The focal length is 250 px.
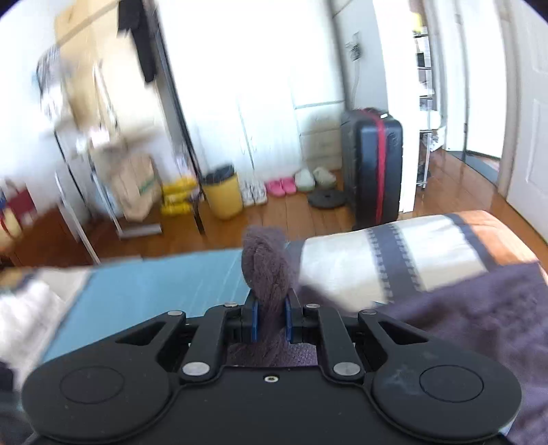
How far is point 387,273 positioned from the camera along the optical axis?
0.363 meters

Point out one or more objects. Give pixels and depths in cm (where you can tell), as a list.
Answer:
- paper bag (137, 187): 142.0 cm
- yellow bin (223, 195): 144.9 cm
- sweater (265, 264)
- black suitcase (373, 164): 94.8 cm
- blue sheet (154, 284): 46.9 cm

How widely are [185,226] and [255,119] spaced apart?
0.838m

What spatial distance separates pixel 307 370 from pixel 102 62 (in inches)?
86.36

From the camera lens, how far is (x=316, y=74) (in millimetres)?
1435

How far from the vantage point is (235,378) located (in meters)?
0.058

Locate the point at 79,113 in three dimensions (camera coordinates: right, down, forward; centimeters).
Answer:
(-154.0, -103.2, 144.9)

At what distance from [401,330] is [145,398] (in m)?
0.076

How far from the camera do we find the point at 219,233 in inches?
56.32

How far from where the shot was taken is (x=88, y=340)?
0.377 metres

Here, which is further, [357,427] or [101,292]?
[101,292]

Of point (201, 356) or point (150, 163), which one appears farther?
point (150, 163)

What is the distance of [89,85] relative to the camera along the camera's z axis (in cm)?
133.1

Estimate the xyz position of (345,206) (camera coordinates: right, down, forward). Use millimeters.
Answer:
(439, -199, 1438)

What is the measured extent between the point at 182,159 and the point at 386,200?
4.529 feet

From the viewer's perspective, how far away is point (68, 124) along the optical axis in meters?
1.437

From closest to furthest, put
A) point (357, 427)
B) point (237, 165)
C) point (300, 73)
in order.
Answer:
point (357, 427) → point (300, 73) → point (237, 165)

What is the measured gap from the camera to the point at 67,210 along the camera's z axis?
1.110 meters
